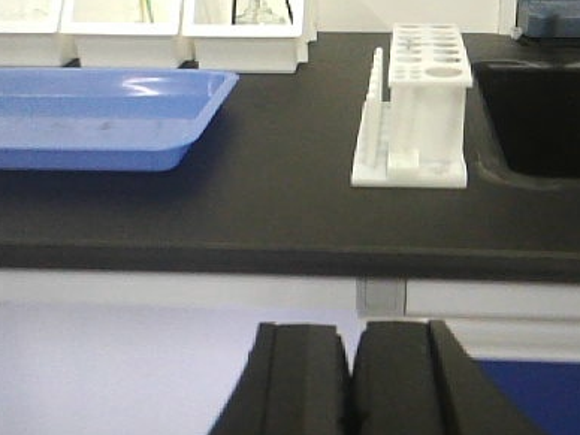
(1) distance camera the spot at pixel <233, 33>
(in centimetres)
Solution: Maybe 93.8 centimetres.
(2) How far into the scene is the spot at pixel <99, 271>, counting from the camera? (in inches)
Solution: Its depth is about 22.7 inches.
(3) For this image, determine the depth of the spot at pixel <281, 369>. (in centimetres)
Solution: I'd say 10.9 centimetres.
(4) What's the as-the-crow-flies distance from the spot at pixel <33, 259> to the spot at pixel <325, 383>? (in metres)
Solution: Roughly 0.510 metres in a straight line.
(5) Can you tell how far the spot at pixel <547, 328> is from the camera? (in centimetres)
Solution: 56.2 centimetres from the camera.
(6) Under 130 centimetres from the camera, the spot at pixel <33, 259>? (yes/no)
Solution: Yes.
